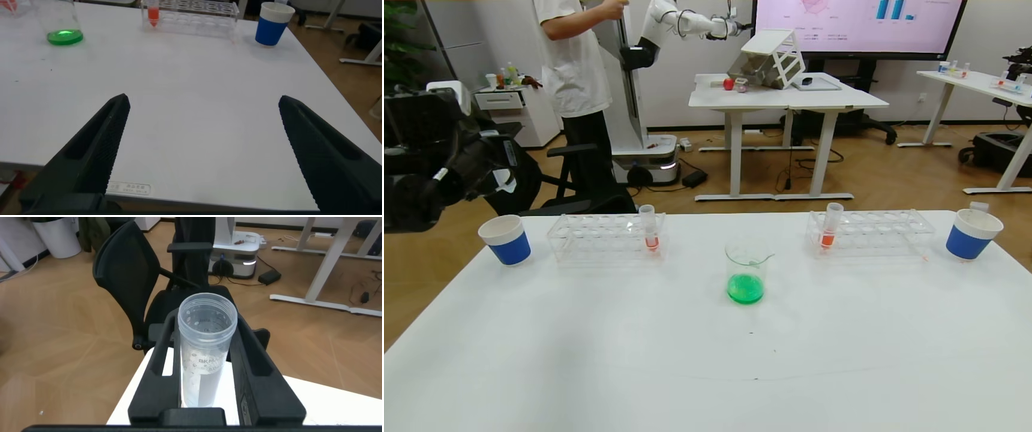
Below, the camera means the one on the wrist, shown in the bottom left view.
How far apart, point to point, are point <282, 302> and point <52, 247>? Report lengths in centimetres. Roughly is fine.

About 260 cm, straight-line.

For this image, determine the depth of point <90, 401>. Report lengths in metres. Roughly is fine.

Around 1.09 m.

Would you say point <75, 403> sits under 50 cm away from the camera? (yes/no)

No.

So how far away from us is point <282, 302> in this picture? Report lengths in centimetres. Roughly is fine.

Approximately 159 cm.

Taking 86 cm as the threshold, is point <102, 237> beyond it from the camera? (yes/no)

Yes.

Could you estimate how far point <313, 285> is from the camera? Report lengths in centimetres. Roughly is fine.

Somewhere near 143 cm.

